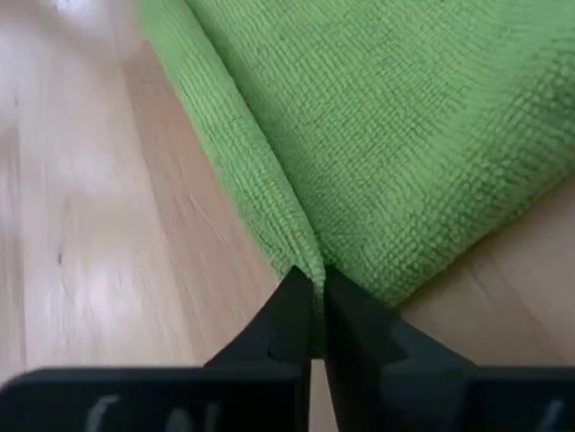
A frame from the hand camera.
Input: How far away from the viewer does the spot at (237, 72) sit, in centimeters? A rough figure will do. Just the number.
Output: 15
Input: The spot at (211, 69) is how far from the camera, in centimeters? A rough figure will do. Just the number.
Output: 15
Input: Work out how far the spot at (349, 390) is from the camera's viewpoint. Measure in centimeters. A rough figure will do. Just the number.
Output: 8
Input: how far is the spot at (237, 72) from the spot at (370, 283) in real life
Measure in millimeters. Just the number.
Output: 99
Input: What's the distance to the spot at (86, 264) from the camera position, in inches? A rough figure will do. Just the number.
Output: 7
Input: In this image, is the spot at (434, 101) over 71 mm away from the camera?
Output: yes
